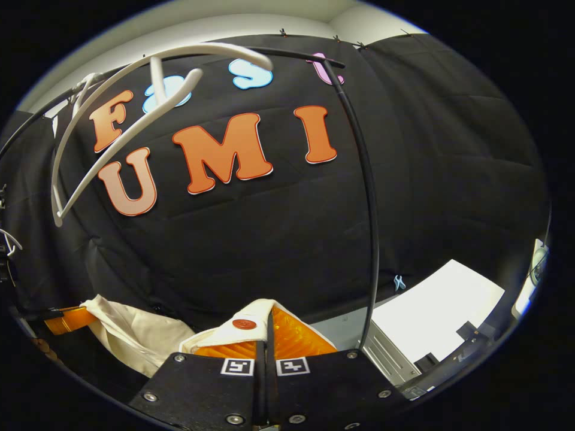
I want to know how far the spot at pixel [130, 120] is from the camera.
About 581 mm
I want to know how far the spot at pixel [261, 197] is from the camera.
About 861 mm
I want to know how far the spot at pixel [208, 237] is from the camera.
About 851 mm
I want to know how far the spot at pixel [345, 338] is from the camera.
About 936 mm
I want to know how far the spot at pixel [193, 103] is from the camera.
About 664 mm
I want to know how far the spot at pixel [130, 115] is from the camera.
About 576 mm
